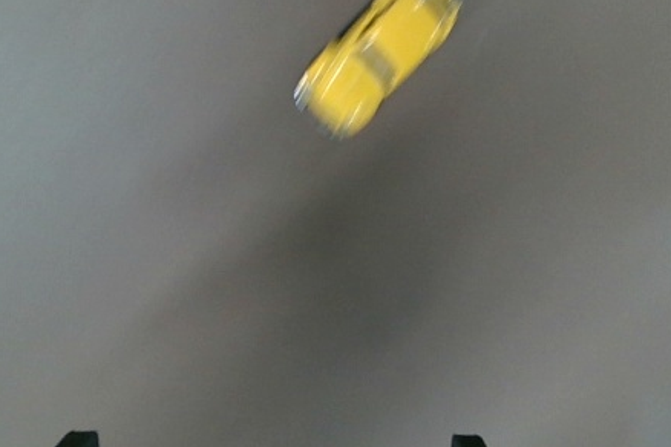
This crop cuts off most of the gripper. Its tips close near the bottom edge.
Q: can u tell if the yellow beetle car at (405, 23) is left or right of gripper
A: Right.
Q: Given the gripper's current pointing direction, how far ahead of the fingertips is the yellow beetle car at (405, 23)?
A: 187mm.
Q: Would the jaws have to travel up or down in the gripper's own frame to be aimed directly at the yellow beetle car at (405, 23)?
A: Up.
